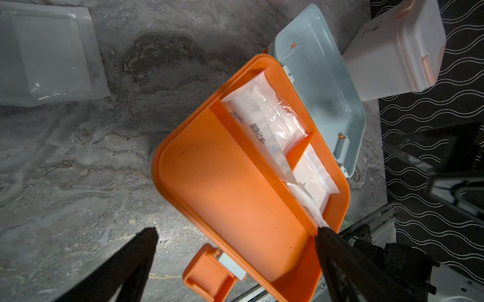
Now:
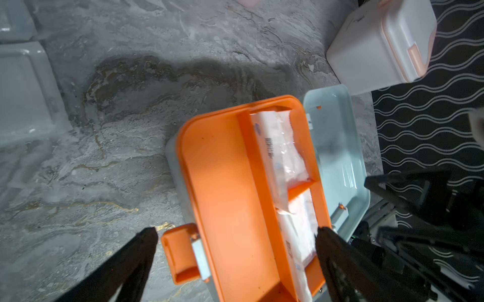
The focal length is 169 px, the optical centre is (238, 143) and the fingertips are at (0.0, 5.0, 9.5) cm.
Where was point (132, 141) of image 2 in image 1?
[162, 115]
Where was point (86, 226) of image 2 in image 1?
[113, 192]
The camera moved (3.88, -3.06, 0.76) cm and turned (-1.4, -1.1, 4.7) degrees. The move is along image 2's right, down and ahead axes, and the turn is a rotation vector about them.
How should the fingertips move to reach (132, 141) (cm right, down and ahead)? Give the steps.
In image 1: (162, 115)
Lens distortion: small
Without the rotation = (162, 115) rotated by (1.4, 1.1, -4.7) degrees = (163, 117)
Disparity in x = 163 - 132 = 31 px
Pixels from centre = 163 - 238 = -75 px
Depth = (focal length · move right - pixels from centre · move ahead) / disparity = (169 · 3.88 - (-75) · 0.76) / 31 = (655.72 - (-57)) / 31 = 712.72 / 31 = 23.0 cm
Right of the camera = (x - centre x) · depth / focal length = (132 - 238) · 23.0 / 169 = -14.4 cm
Down from the camera = (y - centre y) · depth / focal length = (141 - 143) · 23.0 / 169 = -0.3 cm
Offset = (right, down, depth) - fingertips = (-14.4, -0.3, 23.0) - (0.0, 5.0, 9.5) = (-14.4, -5.3, 13.5) cm
Between the fingers? no
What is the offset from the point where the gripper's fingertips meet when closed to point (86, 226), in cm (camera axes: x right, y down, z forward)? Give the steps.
In image 1: (113, 192)
Lens distortion: small
Without the rotation = (113, 192) rotated by (1.4, 1.1, -4.7) degrees = (123, 197)
Disparity in x = 123 - 86 = 37 px
Pixels from centre = 123 - 238 = -115 px
Depth = (focal length · move right - pixels from centre · move ahead) / disparity = (169 · 3.88 - (-115) · 0.76) / 37 = (655.72 - (-87.4)) / 37 = 743.12 / 37 = 20.1 cm
Right of the camera ≈ -18.0 cm
Down from the camera ≈ 9.3 cm
Offset = (right, down, depth) - fingertips = (-18.0, 9.3, 20.1) - (0.0, 5.0, 9.5) = (-18.0, 4.3, 10.6) cm
Between the fingers? no
